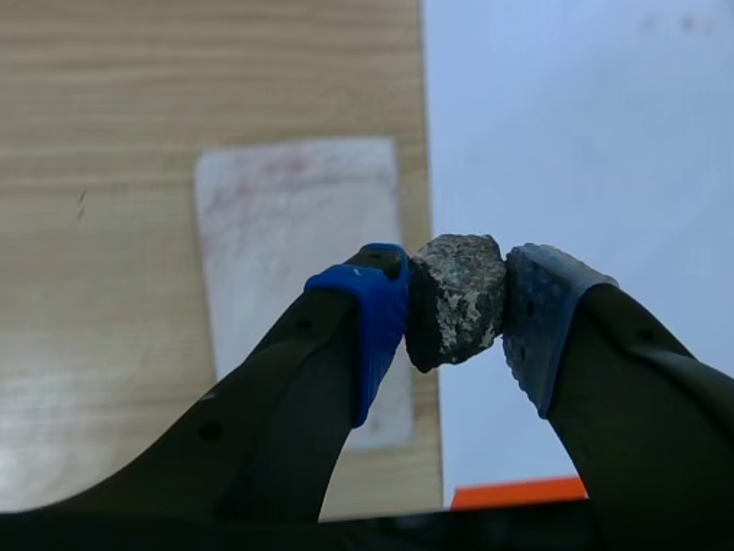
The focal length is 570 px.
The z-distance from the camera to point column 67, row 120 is 18.1 centimetres.
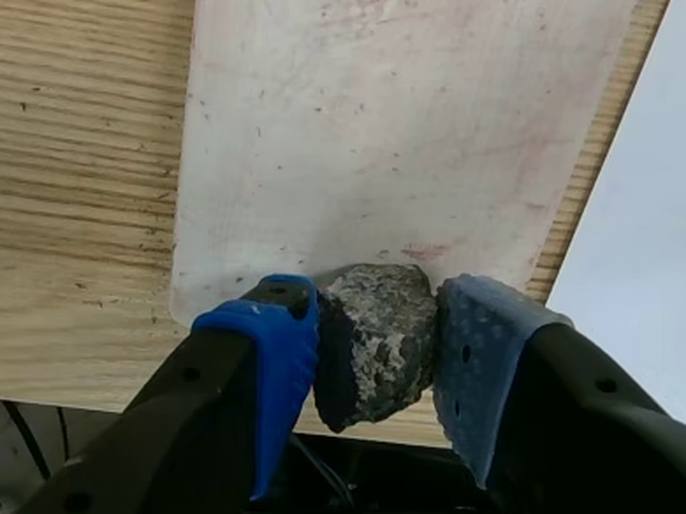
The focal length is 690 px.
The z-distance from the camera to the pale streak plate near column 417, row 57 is 10.9 centimetres.
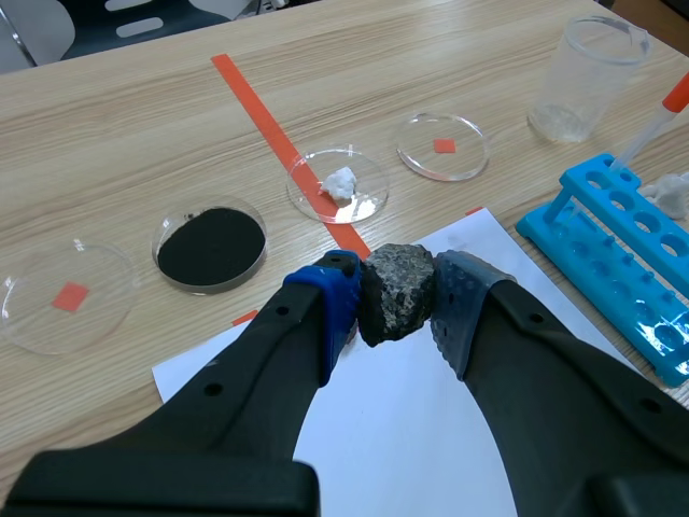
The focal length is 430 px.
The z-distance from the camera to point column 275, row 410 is 9.0 centimetres.
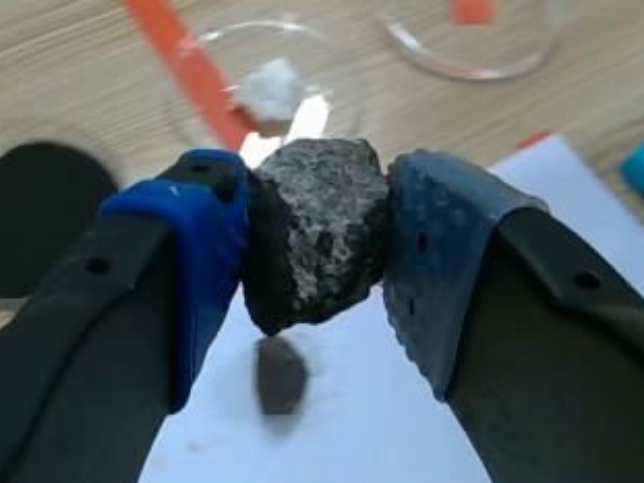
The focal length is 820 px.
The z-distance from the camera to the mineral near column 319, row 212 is 13.8 centimetres.
